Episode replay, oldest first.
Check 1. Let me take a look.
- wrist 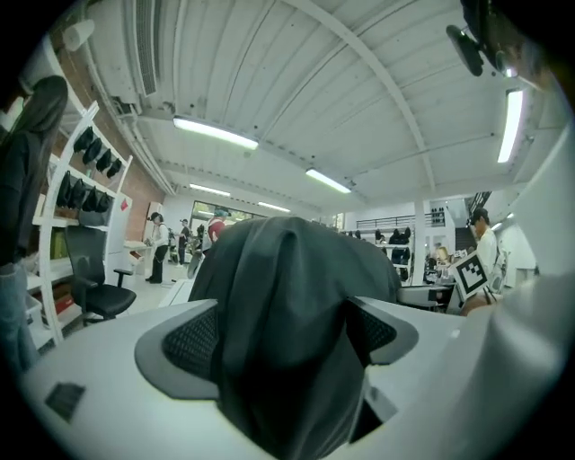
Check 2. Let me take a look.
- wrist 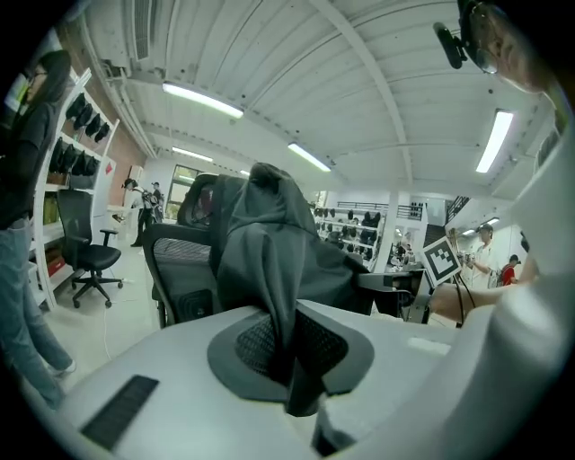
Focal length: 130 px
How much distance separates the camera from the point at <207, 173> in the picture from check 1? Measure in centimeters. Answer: 349 centimetres
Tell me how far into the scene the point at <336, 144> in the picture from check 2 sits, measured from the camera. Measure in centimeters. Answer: 248 centimetres
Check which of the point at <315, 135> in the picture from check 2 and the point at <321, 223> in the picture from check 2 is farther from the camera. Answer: the point at <321, 223> in the picture from check 2
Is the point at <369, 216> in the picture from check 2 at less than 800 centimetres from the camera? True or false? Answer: true
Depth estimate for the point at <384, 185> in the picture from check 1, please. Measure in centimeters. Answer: 293 centimetres
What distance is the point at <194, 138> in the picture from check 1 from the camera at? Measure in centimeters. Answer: 209 centimetres
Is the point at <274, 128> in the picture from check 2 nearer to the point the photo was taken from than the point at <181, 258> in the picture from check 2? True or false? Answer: false
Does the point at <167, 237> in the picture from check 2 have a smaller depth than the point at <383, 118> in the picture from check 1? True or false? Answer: true
